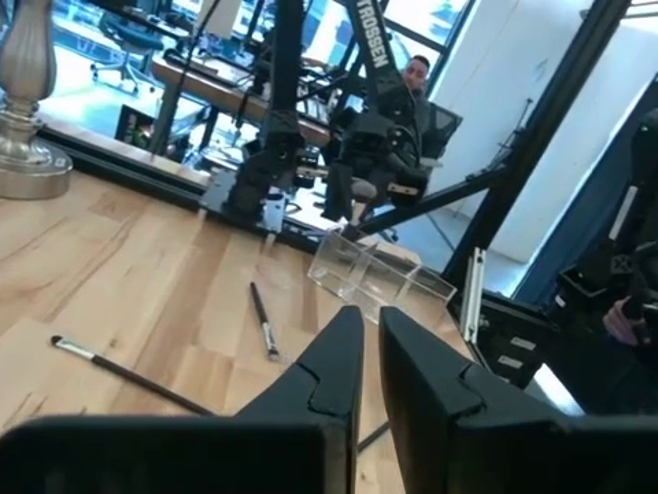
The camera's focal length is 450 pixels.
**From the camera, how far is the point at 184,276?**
0.51 metres

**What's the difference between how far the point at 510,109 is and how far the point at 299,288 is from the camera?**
3.19 metres

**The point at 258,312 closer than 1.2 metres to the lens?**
yes

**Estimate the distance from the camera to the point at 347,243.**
0.62 metres

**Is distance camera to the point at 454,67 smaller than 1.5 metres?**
no

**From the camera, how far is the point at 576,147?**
3.47 metres

